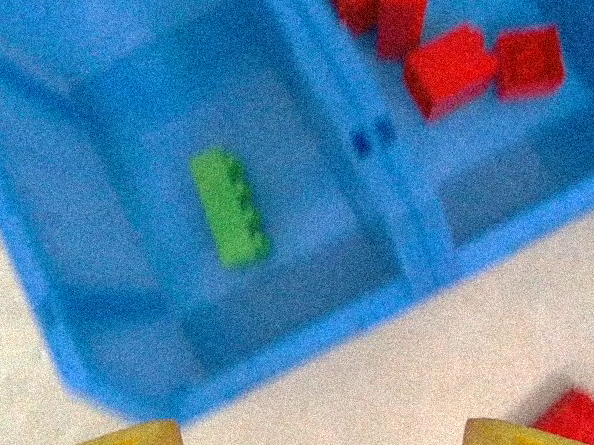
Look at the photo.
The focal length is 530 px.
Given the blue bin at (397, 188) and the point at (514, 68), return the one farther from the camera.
the point at (514, 68)

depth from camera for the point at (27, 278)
0.213 m

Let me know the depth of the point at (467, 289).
0.296 m

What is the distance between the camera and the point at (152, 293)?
0.305 m

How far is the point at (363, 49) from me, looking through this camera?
0.323 m

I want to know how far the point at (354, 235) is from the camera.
0.306 m

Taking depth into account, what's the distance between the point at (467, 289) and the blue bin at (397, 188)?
0.125 m

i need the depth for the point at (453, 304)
0.295 m

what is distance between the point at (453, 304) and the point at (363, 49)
0.162 m

